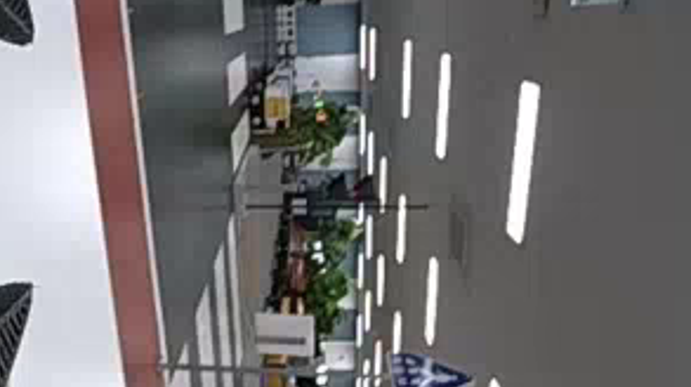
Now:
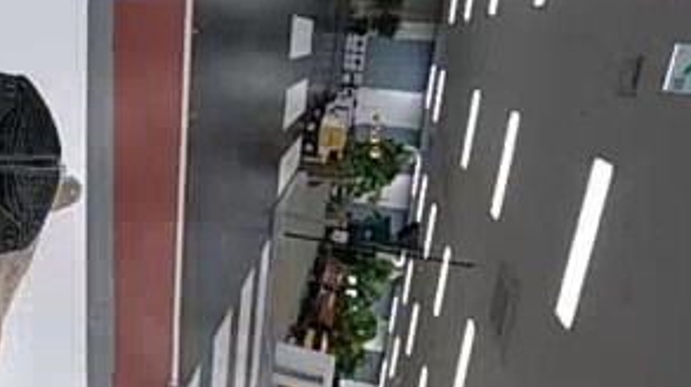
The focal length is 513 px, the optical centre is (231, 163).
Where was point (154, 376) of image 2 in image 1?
[145, 360]
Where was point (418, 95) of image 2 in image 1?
[352, 57]
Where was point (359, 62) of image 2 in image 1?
[292, 32]
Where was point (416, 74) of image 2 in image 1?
[347, 37]
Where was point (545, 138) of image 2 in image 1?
[476, 73]
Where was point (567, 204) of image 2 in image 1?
[504, 130]
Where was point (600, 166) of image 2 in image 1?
[527, 88]
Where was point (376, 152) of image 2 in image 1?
[321, 115]
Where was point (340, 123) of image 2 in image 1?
[283, 93]
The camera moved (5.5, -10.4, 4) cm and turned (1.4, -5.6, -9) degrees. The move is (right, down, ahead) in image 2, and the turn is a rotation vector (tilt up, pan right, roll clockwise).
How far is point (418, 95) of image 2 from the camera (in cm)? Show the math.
Same point in image 1: (352, 57)
Lens distortion: small
With the camera's turn undone = (352, 57) rotated by (-1.4, 5.6, 9) degrees = (420, 92)
Shift in y = 92 - 95 = -3 px, too small to triangulate
Depth by eye ≈ 1505.5 cm
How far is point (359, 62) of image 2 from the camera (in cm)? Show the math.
Same point in image 1: (292, 32)
Lens distortion: small
With the camera's turn undone = (292, 32) rotated by (-1.4, 5.6, 9) degrees = (362, 58)
Shift in y = 58 - 62 = -4 px, too small to triangulate
Depth by eye ≈ 1492.4 cm
